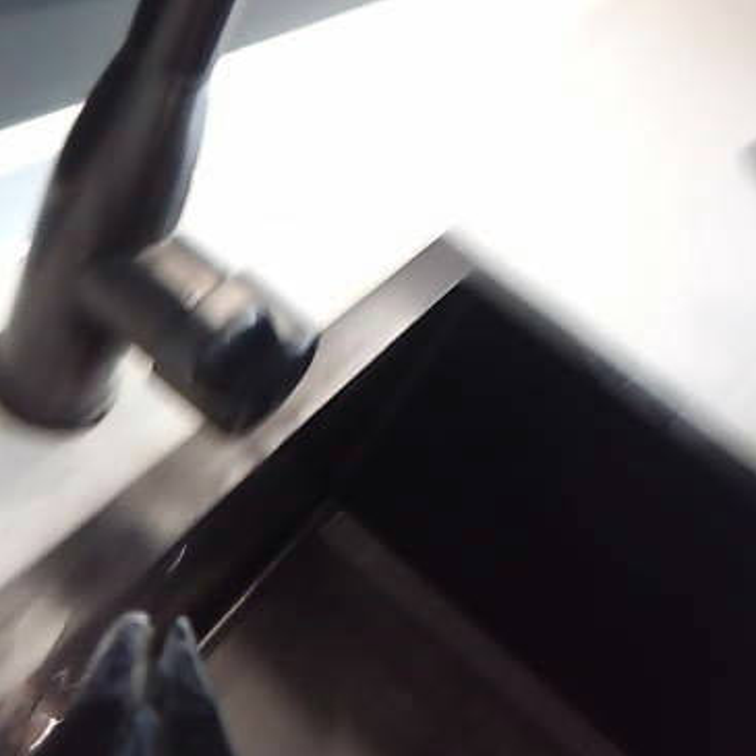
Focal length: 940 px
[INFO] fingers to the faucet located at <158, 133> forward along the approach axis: 168 mm
